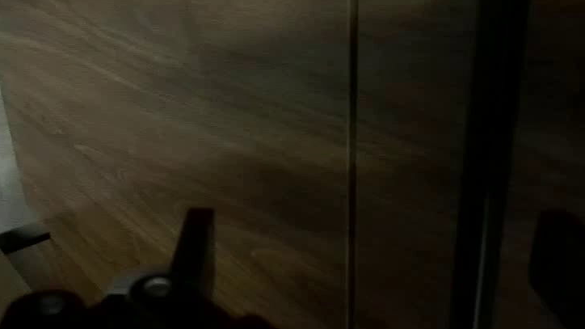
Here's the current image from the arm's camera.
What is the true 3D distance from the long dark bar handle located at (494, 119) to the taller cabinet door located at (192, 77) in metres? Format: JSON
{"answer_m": 0.205}
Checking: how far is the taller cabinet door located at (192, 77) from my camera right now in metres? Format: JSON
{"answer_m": 0.330}
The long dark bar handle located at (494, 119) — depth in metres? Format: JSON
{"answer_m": 0.160}
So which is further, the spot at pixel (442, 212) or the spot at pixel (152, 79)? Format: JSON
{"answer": "spot at pixel (152, 79)"}
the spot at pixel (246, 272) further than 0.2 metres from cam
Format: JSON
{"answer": true}
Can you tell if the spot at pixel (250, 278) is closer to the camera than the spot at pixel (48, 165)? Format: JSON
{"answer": true}
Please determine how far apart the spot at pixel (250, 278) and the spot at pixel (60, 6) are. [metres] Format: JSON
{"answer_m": 0.274}
